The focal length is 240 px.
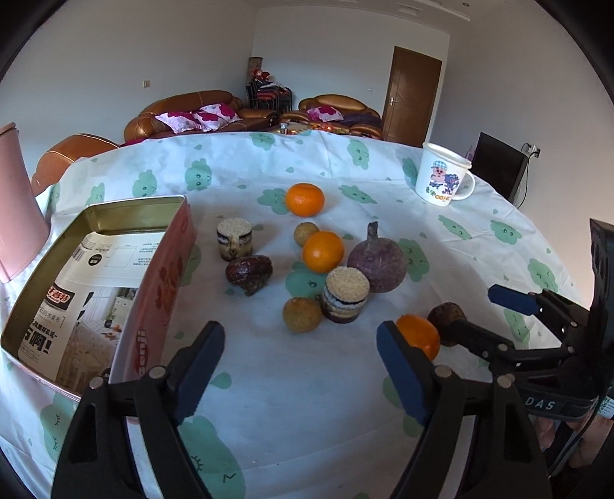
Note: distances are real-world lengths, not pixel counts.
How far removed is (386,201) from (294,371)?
11.50 inches

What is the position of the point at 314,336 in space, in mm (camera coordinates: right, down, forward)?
(10, 53, 163)

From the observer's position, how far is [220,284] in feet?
0.621

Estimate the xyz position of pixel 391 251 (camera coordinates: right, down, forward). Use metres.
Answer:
(0.070, -0.008, 0.172)

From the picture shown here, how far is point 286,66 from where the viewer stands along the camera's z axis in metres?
3.097

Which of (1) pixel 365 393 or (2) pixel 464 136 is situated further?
(2) pixel 464 136

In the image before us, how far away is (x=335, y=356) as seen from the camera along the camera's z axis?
0.499 ft

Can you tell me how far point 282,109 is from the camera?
3.351 meters

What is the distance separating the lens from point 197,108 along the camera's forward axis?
7.296ft

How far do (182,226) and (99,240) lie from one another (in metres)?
0.139

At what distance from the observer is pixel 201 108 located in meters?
2.251

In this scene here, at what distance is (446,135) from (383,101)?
1.244 m

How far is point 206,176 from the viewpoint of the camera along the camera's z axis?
0.322 meters

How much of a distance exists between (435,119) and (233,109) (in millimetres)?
3396

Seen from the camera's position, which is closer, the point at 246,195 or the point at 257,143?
the point at 246,195

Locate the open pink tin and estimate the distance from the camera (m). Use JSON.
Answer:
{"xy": [154, 276], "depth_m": 0.137}

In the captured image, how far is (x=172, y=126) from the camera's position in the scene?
5.788 feet

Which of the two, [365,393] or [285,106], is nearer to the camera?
[365,393]
